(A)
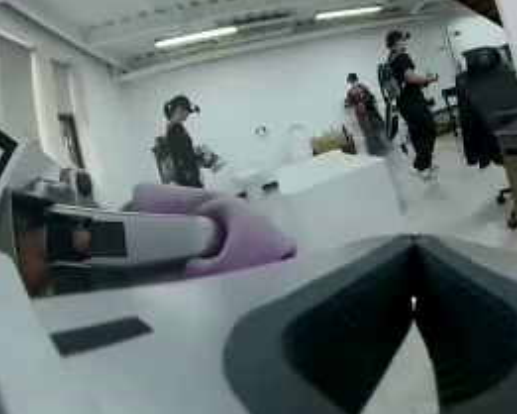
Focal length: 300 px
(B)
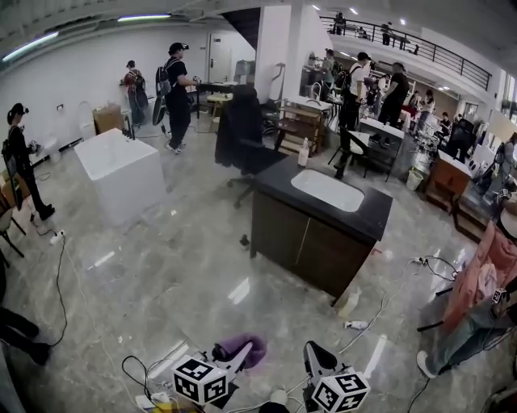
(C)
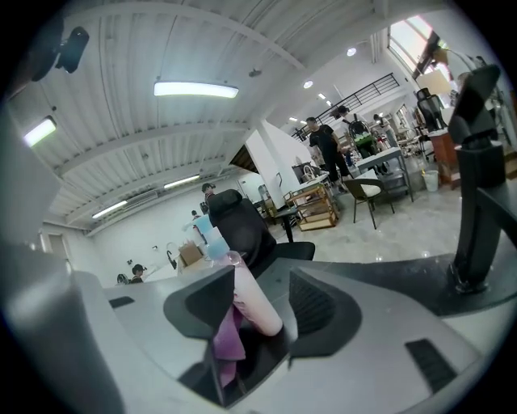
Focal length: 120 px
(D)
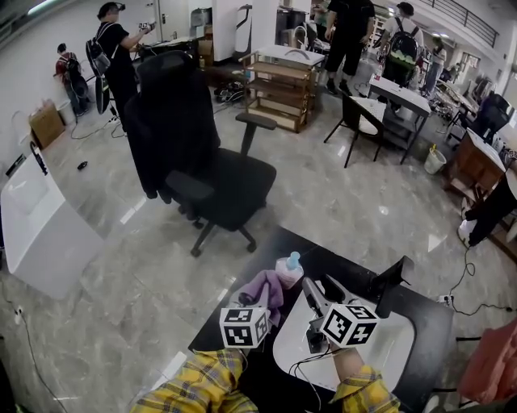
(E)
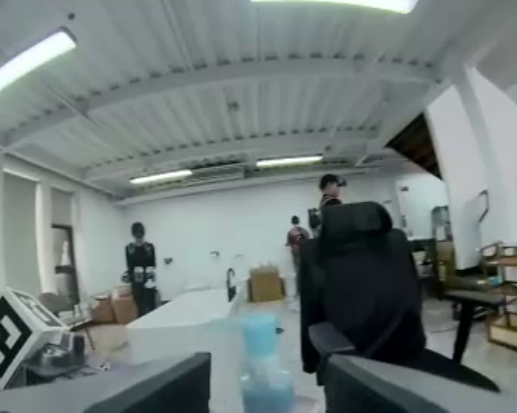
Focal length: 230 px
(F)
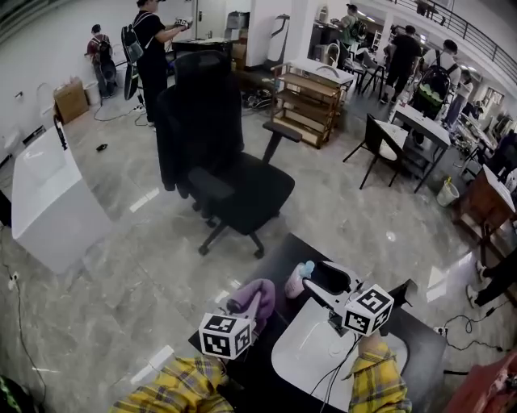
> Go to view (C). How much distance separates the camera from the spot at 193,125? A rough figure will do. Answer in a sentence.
The photo places the spot at 193,125 at a depth of 7 ft.
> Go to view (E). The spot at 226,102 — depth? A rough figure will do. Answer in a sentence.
Looking through the camera, the spot at 226,102 is about 10 ft away.
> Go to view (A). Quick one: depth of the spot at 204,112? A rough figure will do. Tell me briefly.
The spot at 204,112 sits 18 ft from the camera.
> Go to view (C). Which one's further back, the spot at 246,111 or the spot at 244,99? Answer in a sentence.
Between the spot at 246,111 and the spot at 244,99, the more distant from the lens is the spot at 246,111.
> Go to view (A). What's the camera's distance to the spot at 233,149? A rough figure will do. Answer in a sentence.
The distance from the camera to the spot at 233,149 is 18 ft.
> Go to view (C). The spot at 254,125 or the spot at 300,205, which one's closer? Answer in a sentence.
When the spot at 300,205 and the spot at 254,125 are compared by distance to the camera, the closer is the spot at 300,205.
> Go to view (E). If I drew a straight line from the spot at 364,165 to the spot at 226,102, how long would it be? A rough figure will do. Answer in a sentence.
The vector from the spot at 364,165 to the spot at 226,102 has a length of 11 ft.
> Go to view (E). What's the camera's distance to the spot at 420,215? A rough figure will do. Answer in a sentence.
The z-distance from the camera to the spot at 420,215 is 15 ft.
